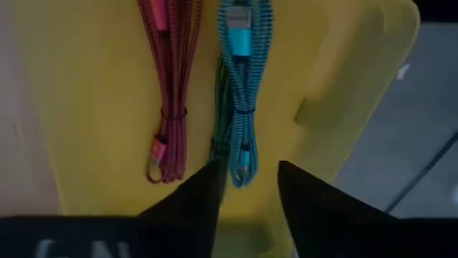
The yellow tray located at (344,39) stays put while the connector located at (237,18) is moved to it. Is that move closer to the camera or farther from the camera?
[1] closer [2] farther
-> 2
If the robot picked up the yellow tray located at (344,39), would it need to carry it left or right to reach the connector located at (237,18)?
[1] left [2] right
-> 1
